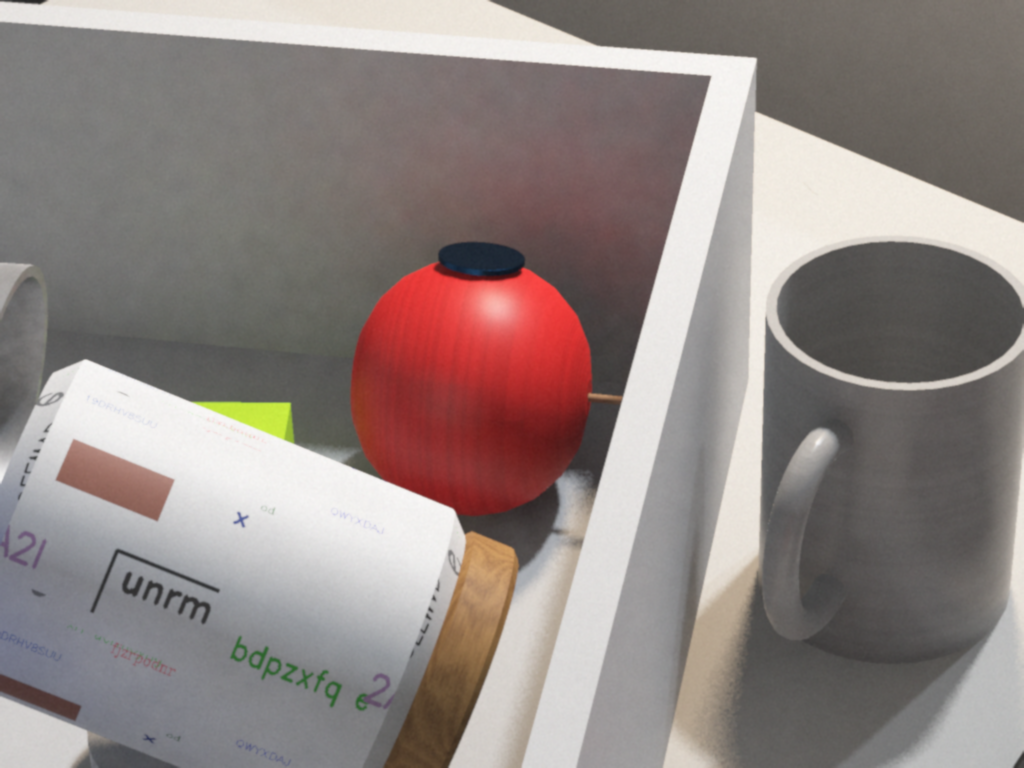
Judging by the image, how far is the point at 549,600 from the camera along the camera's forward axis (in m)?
0.878

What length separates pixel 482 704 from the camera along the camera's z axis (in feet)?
2.764

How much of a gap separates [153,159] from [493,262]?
130 mm

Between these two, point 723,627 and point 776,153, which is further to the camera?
point 776,153

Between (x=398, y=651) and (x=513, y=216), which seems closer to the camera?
(x=398, y=651)

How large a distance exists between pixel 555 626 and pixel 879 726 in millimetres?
99

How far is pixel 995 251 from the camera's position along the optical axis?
102.2cm

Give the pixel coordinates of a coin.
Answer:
[481, 258]

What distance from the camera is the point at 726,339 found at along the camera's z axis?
2.905 feet

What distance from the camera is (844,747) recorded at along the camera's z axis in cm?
82.9

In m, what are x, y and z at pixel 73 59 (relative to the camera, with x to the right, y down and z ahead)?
(-0.136, -0.101, 0.929)

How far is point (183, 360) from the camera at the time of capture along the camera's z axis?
97.9 cm

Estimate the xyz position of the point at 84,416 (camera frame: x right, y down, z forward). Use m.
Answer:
(-0.104, 0.008, 0.732)

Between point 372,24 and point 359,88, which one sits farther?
point 372,24

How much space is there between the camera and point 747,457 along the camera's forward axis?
93.4 cm

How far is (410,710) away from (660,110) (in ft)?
0.795

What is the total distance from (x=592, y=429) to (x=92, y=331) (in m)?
0.174

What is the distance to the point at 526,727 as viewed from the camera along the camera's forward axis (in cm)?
83.5
